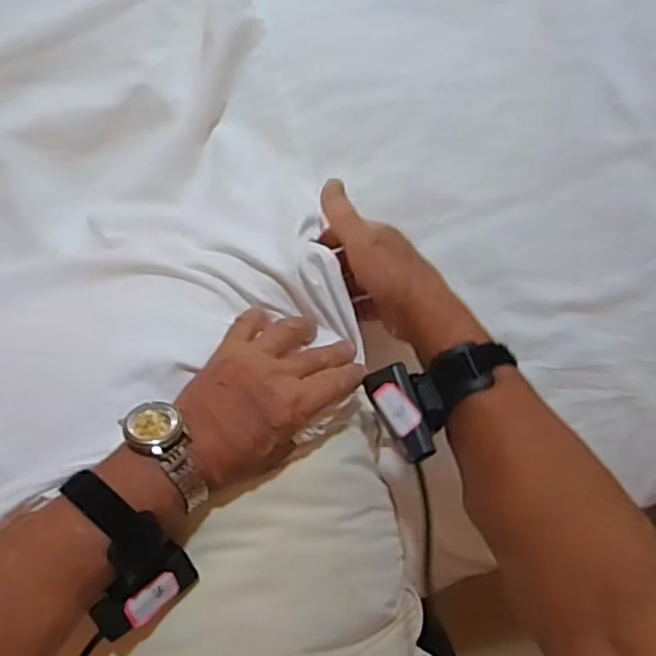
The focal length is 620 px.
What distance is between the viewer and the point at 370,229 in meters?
0.497

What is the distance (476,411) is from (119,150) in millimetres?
394

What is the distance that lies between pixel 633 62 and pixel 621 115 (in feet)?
0.147

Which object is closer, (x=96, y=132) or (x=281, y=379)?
(x=281, y=379)

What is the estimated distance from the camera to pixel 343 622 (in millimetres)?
462

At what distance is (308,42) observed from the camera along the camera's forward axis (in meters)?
0.582

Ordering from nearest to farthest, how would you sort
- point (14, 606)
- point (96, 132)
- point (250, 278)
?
point (14, 606), point (250, 278), point (96, 132)

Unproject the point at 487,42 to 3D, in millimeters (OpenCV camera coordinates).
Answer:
(146, -267, 596)

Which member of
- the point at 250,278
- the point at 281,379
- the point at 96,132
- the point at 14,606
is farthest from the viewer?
the point at 96,132

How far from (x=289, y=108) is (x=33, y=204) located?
25.9cm

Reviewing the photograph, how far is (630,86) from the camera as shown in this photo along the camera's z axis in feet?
1.903

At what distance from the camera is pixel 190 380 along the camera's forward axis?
451 millimetres

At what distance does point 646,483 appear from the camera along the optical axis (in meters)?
0.628

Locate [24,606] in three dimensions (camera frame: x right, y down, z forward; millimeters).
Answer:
(-164, 150, 321)

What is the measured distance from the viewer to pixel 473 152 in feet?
1.977

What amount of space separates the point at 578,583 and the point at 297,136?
42.8 centimetres

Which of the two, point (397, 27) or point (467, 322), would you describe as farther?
point (397, 27)

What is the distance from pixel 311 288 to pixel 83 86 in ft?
0.985

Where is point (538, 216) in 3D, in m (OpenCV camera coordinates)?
(0.194, -0.104, 0.600)

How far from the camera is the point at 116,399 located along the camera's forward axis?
44.5 centimetres

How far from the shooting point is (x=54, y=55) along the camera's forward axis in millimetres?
575

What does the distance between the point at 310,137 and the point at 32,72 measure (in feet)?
0.903

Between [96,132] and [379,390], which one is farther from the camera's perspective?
[96,132]
